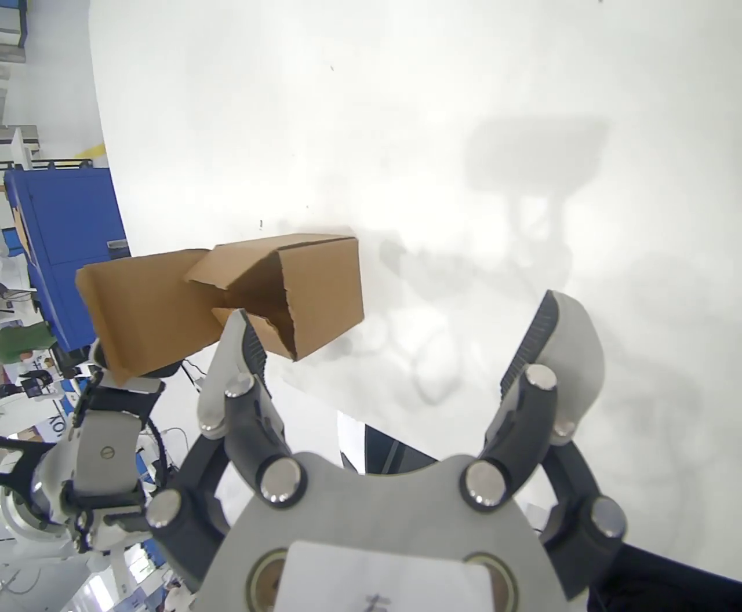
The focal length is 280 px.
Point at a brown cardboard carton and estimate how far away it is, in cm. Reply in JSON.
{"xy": [155, 309], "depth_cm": 19.8}
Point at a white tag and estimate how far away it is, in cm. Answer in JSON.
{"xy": [323, 579], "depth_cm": 4.4}
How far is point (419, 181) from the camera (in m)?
0.20
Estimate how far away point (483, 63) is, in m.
0.16
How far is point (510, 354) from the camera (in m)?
0.20
